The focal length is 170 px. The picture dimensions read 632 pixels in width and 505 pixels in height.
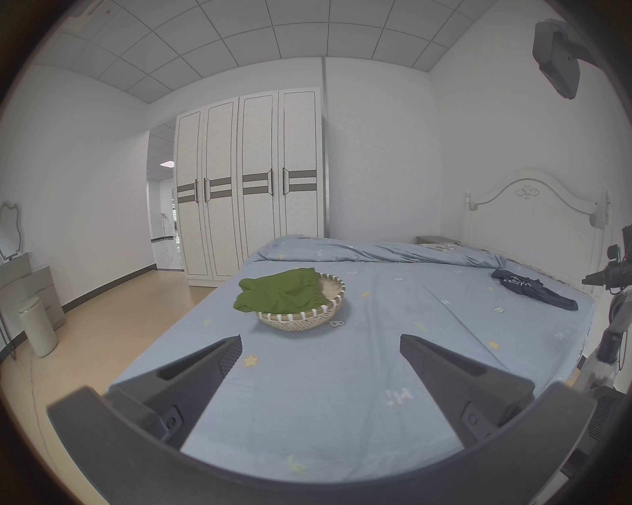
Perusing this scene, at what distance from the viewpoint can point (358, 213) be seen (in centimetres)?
199.1

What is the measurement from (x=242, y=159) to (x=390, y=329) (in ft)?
5.55

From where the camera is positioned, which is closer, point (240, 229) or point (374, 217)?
point (240, 229)

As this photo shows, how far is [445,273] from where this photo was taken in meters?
0.77

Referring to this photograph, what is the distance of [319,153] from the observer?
4.481 feet

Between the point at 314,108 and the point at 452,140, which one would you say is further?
the point at 452,140

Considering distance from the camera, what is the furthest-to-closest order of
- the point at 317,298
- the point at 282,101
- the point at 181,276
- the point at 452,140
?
the point at 181,276 → the point at 452,140 → the point at 282,101 → the point at 317,298

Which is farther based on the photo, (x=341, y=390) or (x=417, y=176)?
(x=417, y=176)

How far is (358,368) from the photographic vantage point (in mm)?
297

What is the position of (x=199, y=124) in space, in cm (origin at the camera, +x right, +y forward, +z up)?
(-119.5, 127.1, 131.3)

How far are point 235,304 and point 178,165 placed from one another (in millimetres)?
1922

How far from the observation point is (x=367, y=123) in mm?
1722

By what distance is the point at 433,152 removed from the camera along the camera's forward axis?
175.6 cm

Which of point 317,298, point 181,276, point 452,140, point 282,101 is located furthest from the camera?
point 181,276

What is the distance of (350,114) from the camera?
170.0 centimetres

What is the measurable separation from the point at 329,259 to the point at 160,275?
2.72 meters

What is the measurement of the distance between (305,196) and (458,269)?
1.27 metres

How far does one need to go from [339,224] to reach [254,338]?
179.0cm

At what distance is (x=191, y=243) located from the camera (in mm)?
1573

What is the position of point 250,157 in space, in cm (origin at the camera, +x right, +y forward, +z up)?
(-60.0, 137.7, 87.4)

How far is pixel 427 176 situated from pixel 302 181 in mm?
1639

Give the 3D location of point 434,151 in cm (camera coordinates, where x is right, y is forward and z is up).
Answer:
(155.7, 175.0, 132.6)

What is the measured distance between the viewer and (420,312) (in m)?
0.47
